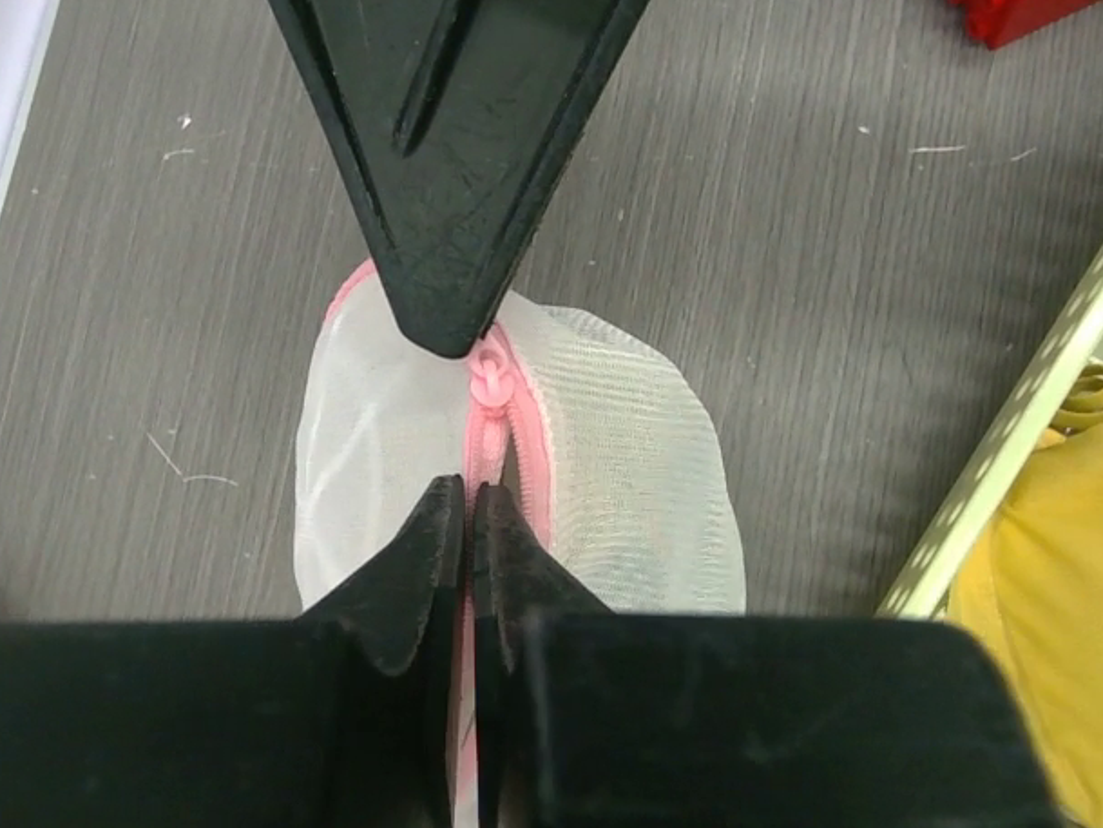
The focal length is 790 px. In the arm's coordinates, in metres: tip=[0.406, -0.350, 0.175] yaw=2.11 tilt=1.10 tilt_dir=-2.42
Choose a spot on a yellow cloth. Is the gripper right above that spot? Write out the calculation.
Yellow cloth: pixel (1102, 584)
Going straight down, the gripper lands at: (615, 526)
Error right in the picture ≈ 0.139 m
Error up in the picture ≈ -0.019 m
Picture right, in the arm's axes = (cos(yaw), sin(yaw)) = (cos(2.11), sin(2.11)) = (-0.513, 0.858)
Picture up, in the arm's axes = (-sin(yaw), cos(yaw)) = (-0.858, -0.513)
Move = error right × picture right + error up × picture up = 0.139 × (-0.513, 0.858) + (-0.019) × (-0.858, -0.513) = (-0.055, 0.129) m
Target = tip + move = (0.406, -0.350) + (-0.055, 0.129) = (0.351, -0.221) m
Length of the move = √((-0.055)² + 0.129²) = 0.140 m
Lined up (within 0.02 m)? 0.140 ≥ 0.02, so no
